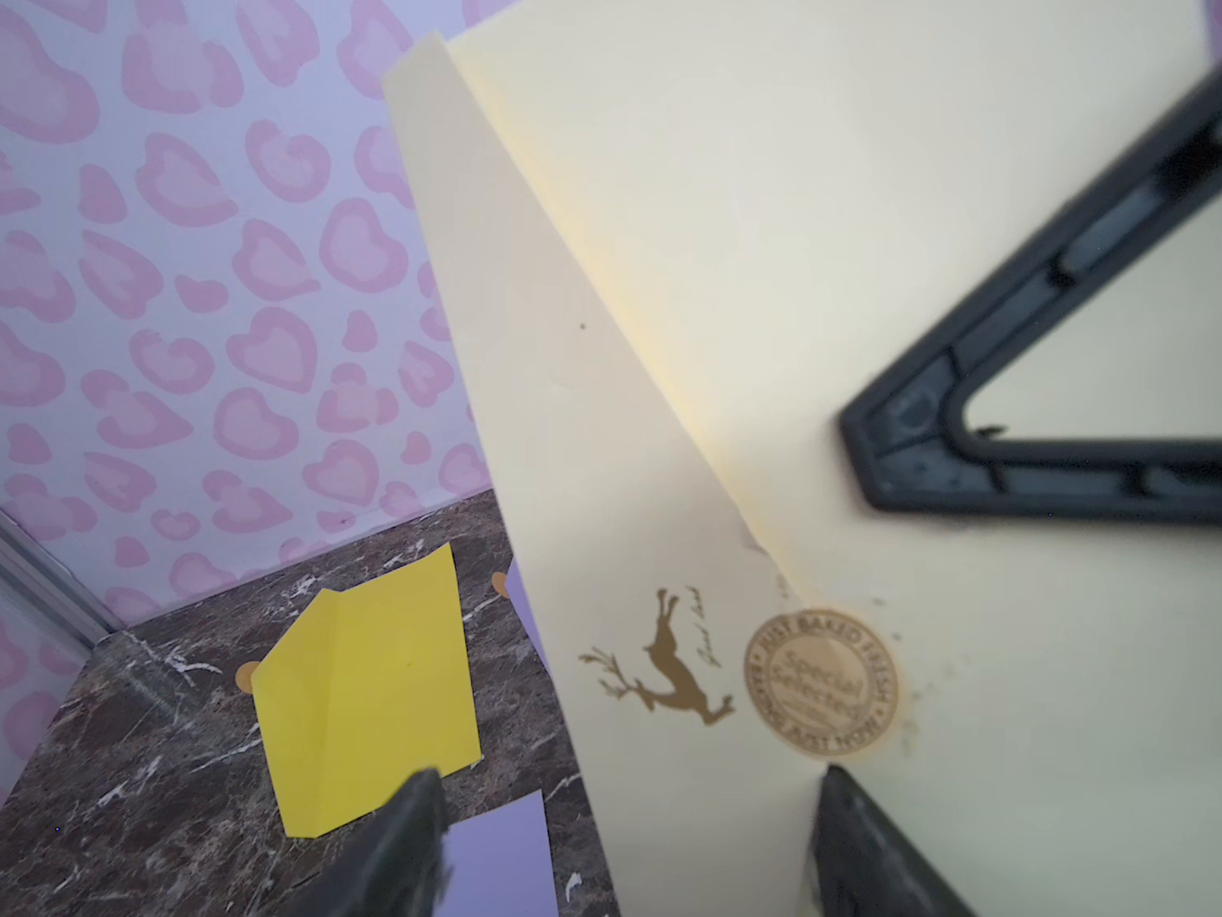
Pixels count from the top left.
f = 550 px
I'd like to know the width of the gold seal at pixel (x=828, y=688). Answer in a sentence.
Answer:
To fit around the gold seal at pixel (x=828, y=688), the fingers should spread 0.8 inches.
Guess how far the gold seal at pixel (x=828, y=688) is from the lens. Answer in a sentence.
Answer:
The gold seal at pixel (x=828, y=688) is at a depth of 3.3 inches.
